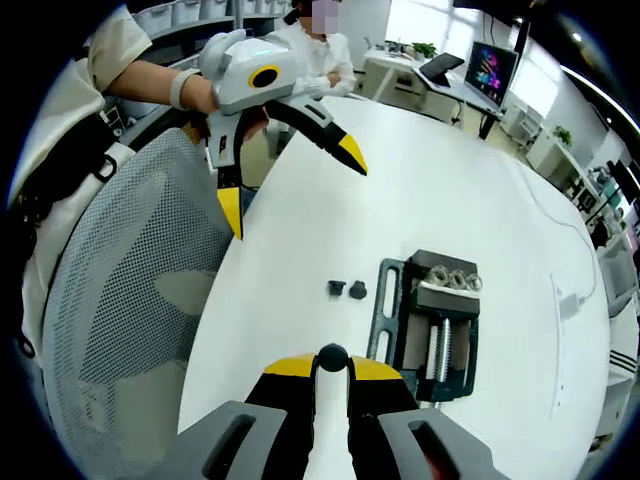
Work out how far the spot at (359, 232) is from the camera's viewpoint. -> It's roughly 26.1 centimetres from the lens.
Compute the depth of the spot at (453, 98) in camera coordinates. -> 42.6 centimetres, roughly.
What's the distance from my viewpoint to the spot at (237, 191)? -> Close to 16.9 centimetres.
